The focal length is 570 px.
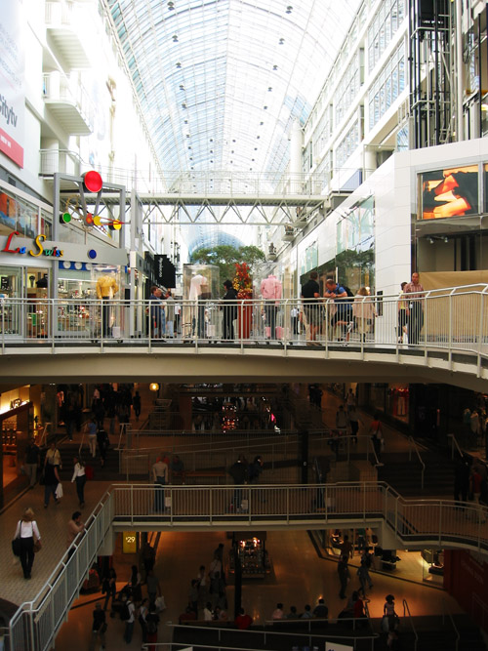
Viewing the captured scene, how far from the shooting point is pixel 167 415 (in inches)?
941

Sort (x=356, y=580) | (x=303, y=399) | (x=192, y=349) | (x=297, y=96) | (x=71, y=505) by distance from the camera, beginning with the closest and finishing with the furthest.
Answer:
(x=192, y=349)
(x=71, y=505)
(x=356, y=580)
(x=303, y=399)
(x=297, y=96)

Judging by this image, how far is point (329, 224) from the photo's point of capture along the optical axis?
29.5 m

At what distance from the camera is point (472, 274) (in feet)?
47.8

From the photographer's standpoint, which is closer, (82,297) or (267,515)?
(267,515)

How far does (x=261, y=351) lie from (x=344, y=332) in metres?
2.07

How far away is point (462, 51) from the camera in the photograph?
2020cm

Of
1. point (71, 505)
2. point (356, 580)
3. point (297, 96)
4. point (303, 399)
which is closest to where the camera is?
point (71, 505)

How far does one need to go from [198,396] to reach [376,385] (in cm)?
892

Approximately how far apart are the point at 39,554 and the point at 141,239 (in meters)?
20.8

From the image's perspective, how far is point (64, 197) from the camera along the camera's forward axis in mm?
27734

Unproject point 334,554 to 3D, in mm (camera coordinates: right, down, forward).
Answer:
(3542, 8999, 22531)

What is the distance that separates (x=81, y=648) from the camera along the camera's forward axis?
49.5 feet

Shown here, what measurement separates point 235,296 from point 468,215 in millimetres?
7941

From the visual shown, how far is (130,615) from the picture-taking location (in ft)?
51.2

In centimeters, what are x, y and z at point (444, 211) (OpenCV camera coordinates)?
(630, -359, 1805)

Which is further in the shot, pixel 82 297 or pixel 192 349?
pixel 82 297

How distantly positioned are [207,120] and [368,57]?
37.7 metres

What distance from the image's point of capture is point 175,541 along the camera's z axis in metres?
23.9

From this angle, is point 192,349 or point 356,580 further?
point 356,580

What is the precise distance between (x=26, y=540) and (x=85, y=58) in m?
22.5

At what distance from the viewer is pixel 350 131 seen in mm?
34469

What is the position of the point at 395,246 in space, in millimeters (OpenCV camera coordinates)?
(4939, -2573, 18688)
